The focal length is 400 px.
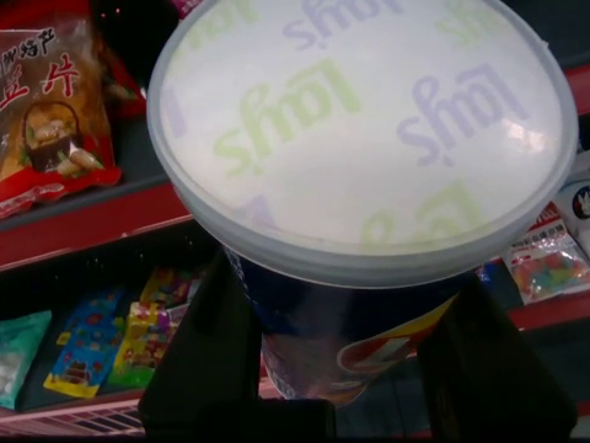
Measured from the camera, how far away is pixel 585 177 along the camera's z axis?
0.679 metres

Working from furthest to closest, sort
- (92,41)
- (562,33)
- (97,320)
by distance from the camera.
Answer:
1. (97,320)
2. (92,41)
3. (562,33)

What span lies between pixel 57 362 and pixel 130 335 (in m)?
0.166

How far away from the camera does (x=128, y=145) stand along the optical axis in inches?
17.97

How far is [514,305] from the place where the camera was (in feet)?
2.024

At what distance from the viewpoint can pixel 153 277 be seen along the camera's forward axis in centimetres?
85.7

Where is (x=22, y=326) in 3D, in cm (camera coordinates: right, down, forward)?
(-59.1, 22.9, 87.2)

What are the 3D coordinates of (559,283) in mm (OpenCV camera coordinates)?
(413, 97, 609)

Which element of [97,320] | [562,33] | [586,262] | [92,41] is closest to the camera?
[562,33]

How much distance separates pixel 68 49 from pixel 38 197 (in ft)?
0.536

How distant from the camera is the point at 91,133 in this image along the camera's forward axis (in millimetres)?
425

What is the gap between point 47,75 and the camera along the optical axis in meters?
0.430

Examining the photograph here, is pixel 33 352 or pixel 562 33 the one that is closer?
pixel 562 33

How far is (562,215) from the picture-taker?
65.6 centimetres

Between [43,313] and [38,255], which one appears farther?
[43,313]

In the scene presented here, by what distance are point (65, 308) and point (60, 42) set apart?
63.5cm

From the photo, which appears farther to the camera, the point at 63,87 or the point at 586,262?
the point at 586,262

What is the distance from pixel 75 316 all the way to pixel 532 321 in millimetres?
862

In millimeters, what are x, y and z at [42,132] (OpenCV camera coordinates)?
(-261, -92, 418)

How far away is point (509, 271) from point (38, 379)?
2.994 ft

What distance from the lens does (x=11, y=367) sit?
0.783m

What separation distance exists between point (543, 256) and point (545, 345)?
434mm

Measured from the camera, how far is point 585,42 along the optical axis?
0.341 metres
